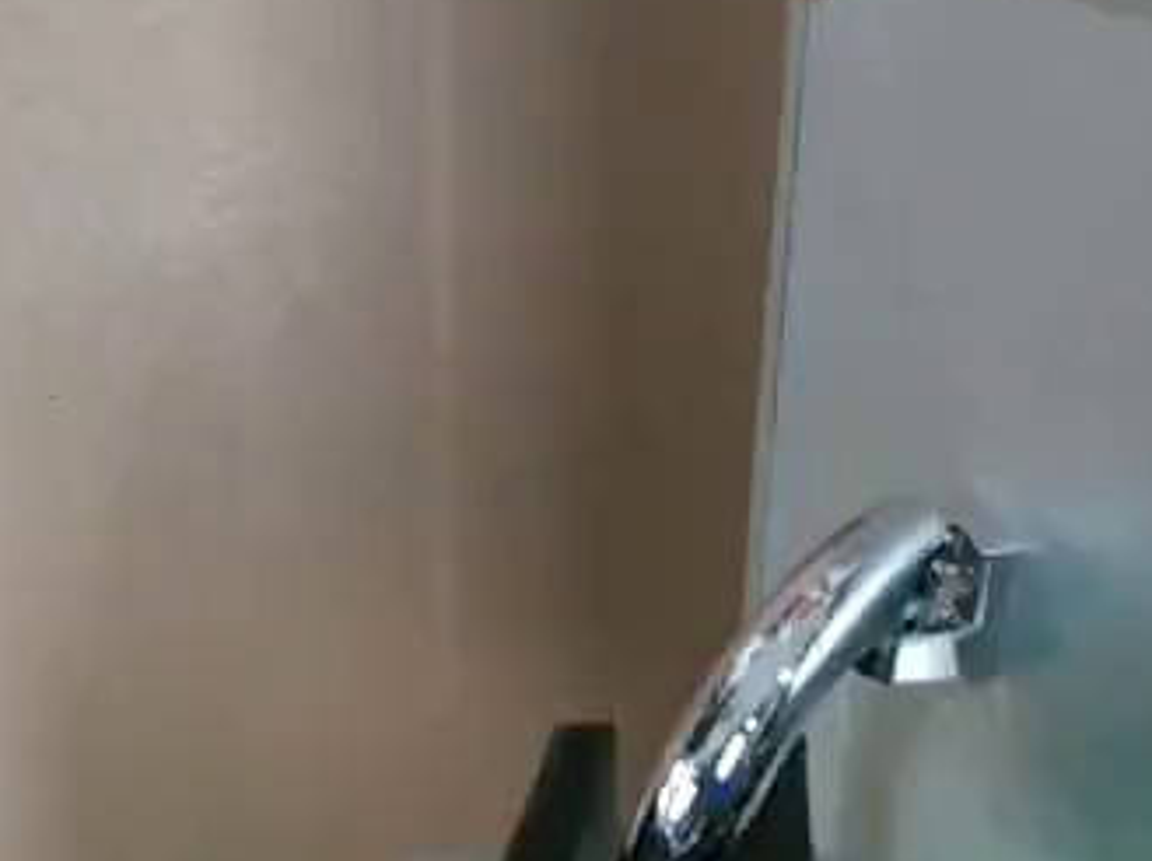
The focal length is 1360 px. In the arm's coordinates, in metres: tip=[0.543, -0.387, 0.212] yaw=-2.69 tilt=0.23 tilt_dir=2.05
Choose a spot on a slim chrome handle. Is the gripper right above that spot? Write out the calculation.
Slim chrome handle: pixel (758, 729)
Spot straight below the gripper: (683, 799)
Error right in the image ≈ 0.008 m
Error up in the image ≈ 0.015 m
Image right, in the arm's axes = (cos(yaw), sin(yaw)) = (cos(-2.69), sin(-2.69)) = (-0.900, -0.436)
Image up, in the arm's axes = (-sin(yaw), cos(yaw)) = (0.436, -0.900)
Move = error right · image right + error up · image up = 0.008 · (-0.900, -0.436) + 0.015 · (0.436, -0.900) = (-0.001, -0.017) m
Target = tip + move = (0.543, -0.387) + (-0.001, -0.017) = (0.542, -0.404) m
Distance to move = √((-0.001)² + (-0.017)²) = 0.017 m
Lined up (within 0.02 m)? 0.017 < 0.02, so yes
